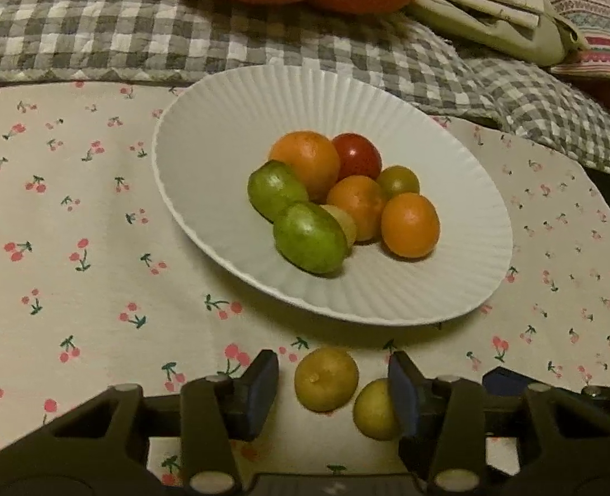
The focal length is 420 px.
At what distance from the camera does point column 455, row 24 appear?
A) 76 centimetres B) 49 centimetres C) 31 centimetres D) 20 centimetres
B) 49 centimetres
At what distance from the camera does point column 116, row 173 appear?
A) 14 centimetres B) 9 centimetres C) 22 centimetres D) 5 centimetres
C) 22 centimetres
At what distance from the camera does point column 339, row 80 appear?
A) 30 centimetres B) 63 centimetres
A) 30 centimetres
